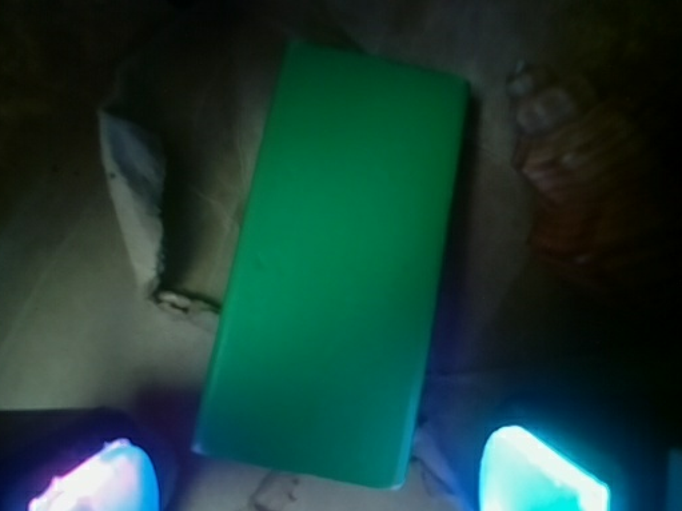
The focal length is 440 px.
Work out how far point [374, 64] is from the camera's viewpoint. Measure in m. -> 0.067 m
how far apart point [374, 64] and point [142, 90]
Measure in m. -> 0.038 m
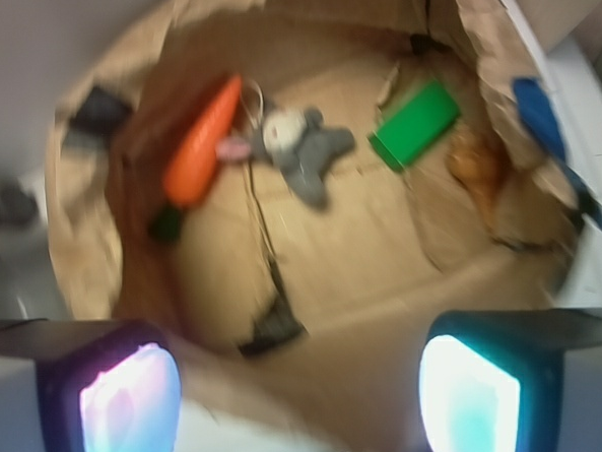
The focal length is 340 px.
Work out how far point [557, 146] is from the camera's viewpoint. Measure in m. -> 0.128 m
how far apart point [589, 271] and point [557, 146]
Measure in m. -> 0.158 m
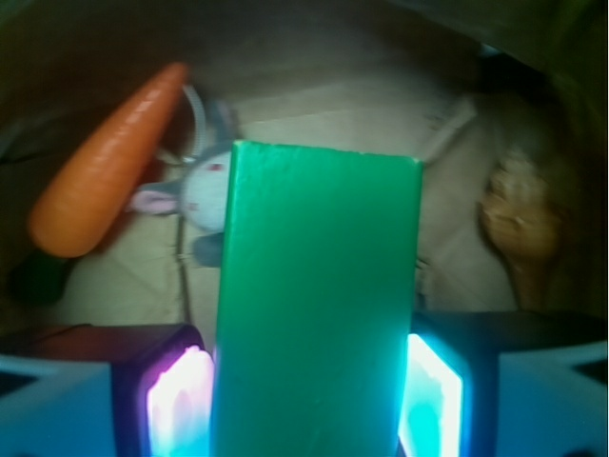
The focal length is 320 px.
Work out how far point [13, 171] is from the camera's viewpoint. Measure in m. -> 0.143 m
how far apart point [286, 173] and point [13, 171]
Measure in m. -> 0.157 m
